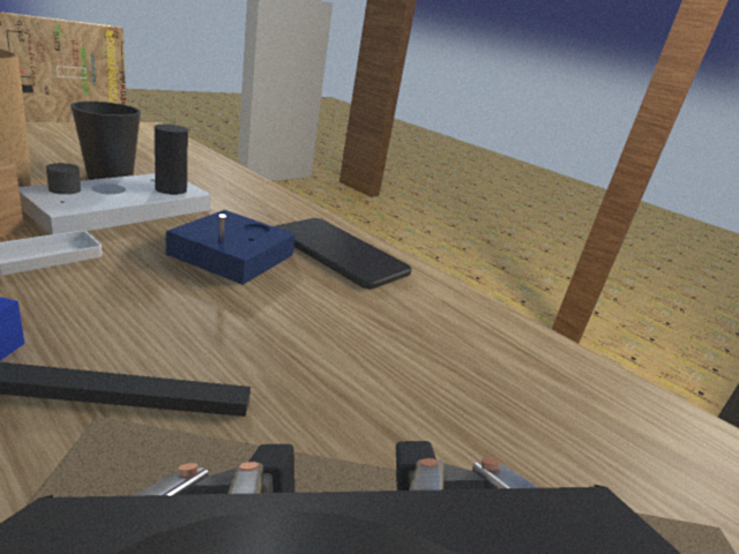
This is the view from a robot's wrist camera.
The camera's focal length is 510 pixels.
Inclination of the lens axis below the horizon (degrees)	26
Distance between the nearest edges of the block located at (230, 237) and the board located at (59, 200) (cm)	5.2
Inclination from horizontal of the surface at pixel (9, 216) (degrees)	90
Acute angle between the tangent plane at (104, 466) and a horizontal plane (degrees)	0
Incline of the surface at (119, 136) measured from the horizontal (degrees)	82
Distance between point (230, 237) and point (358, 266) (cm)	11.9
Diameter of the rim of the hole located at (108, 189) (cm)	3.1
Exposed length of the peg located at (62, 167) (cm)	2.2
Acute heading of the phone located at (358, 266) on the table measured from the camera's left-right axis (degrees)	42
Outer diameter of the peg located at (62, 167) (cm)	2.7
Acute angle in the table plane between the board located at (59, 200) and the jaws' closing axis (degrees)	50
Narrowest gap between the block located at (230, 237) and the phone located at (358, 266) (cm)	1.2
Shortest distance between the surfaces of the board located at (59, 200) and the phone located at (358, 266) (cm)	8.2
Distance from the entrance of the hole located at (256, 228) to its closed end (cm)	0.3
